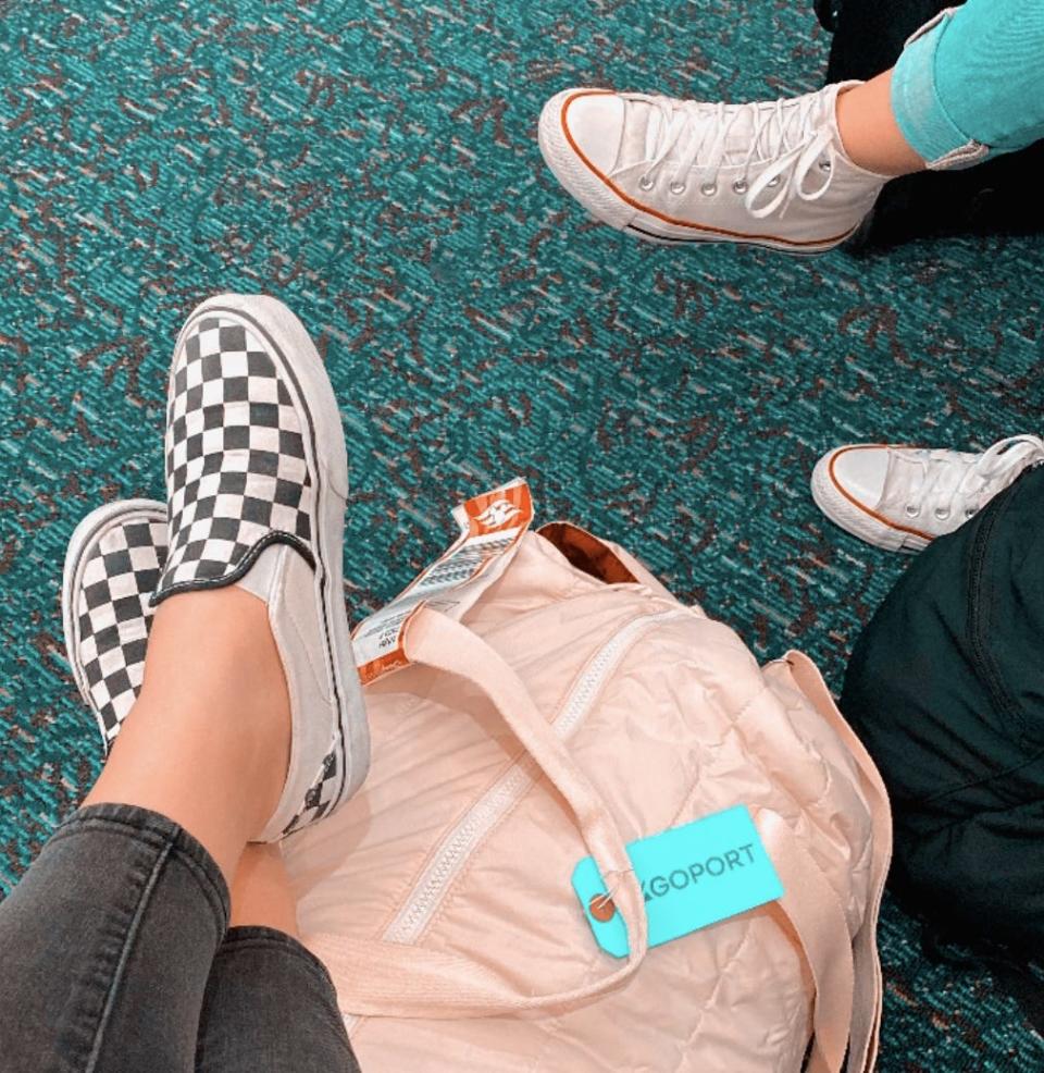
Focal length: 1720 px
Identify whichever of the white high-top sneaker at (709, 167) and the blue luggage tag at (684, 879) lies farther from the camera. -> white high-top sneaker
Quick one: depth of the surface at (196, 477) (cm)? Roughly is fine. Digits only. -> 101
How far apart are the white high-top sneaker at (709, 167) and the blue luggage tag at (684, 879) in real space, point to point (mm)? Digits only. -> 518
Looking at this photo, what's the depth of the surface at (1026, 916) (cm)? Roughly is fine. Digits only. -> 95
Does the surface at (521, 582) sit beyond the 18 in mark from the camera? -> yes
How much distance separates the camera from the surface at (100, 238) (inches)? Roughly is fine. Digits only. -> 50
